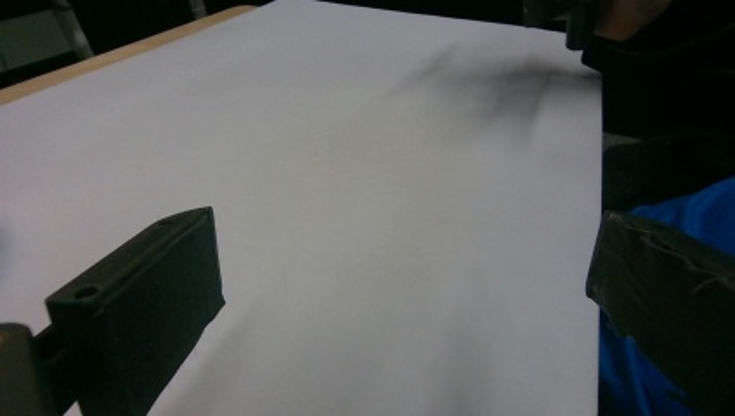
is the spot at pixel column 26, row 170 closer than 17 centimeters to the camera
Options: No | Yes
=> No
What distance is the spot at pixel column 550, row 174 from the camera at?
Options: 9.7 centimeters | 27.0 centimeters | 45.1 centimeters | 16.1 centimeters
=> 27.0 centimeters
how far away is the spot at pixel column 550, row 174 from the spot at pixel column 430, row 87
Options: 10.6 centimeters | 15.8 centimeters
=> 15.8 centimeters
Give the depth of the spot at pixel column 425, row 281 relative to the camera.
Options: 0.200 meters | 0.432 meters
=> 0.200 meters
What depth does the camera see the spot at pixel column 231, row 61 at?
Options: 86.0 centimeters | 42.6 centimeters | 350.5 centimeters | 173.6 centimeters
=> 42.6 centimeters
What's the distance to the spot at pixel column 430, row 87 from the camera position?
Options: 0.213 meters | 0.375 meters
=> 0.375 meters
